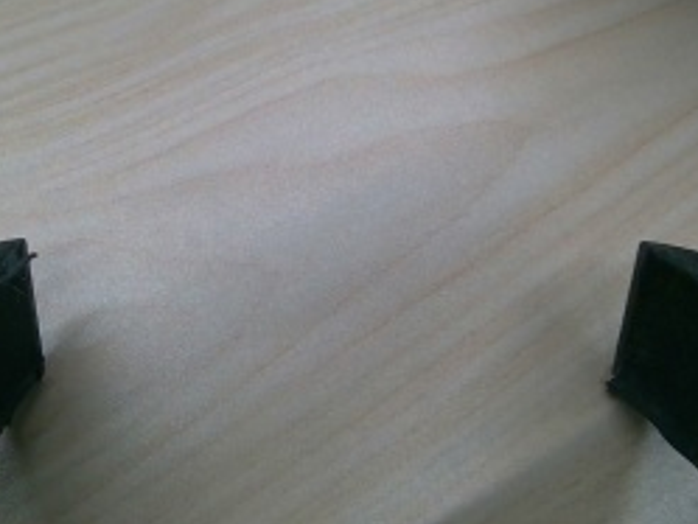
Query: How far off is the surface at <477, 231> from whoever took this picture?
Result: 11.3 cm
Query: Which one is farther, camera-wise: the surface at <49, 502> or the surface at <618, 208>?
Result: The surface at <618, 208>
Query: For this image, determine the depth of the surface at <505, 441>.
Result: 9.9 cm
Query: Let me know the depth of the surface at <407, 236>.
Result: 11.1 cm
